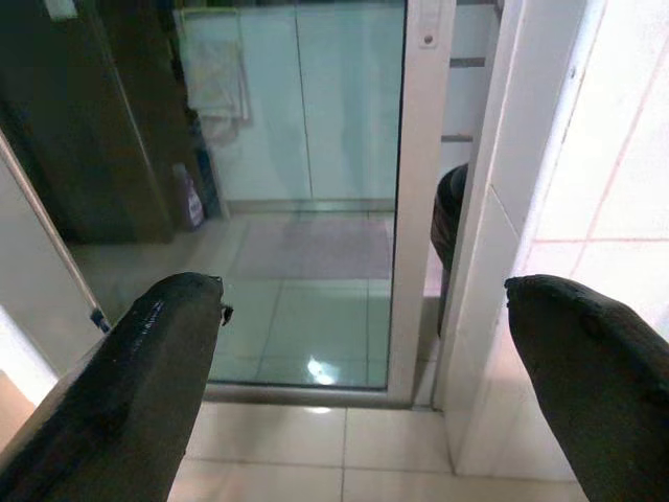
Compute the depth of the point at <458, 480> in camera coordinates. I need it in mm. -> Approx. 810 mm.
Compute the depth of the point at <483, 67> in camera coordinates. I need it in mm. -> Approx. 525 mm.
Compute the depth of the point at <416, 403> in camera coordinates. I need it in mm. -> Approx. 904 mm.
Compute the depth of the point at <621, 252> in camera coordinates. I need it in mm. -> Approx. 458 mm.
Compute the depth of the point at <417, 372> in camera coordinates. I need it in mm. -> Approx. 874 mm.
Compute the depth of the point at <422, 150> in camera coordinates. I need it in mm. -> Approx. 562 mm.
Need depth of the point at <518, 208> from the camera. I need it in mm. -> Approx. 469 mm.
